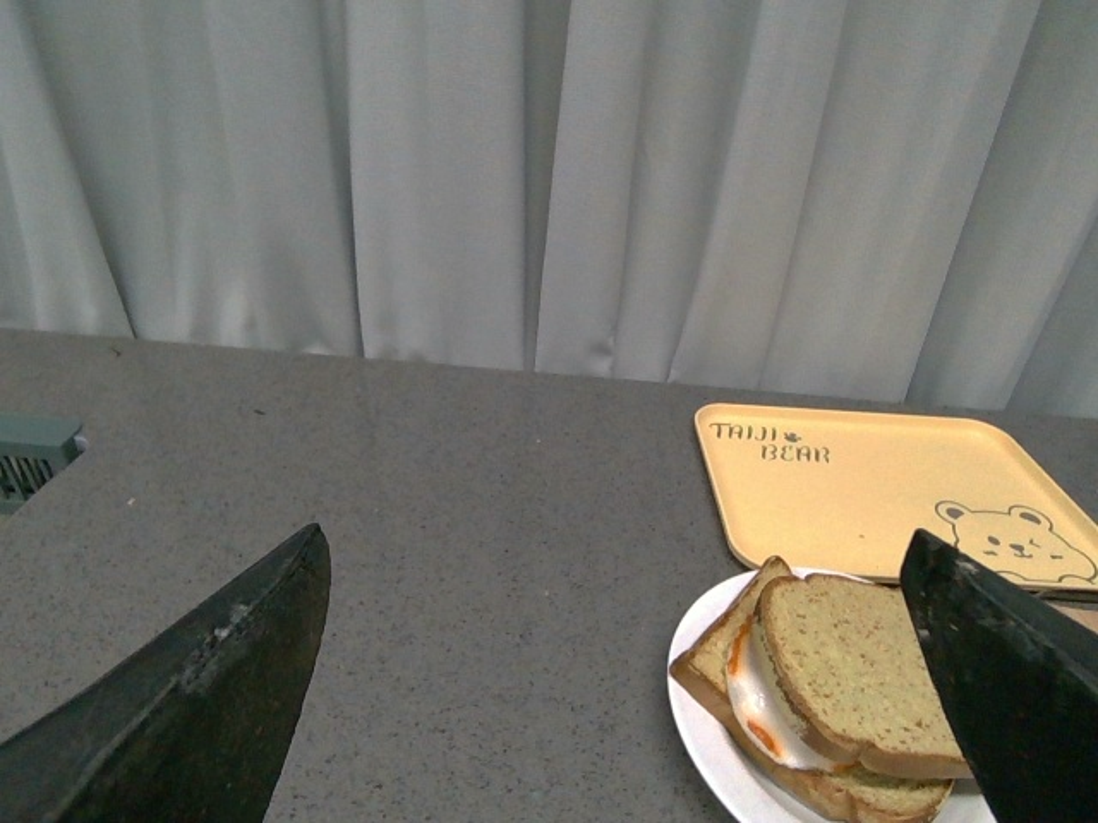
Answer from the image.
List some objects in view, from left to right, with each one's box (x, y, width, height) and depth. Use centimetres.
1. gray curtain: [0, 0, 1098, 417]; 61.1 cm
2. white plate: [667, 573, 328, 250]; 34.1 cm
3. sandwich: [671, 557, 298, 266]; 33.5 cm
4. yellow tray: [695, 405, 403, 185]; 58.7 cm

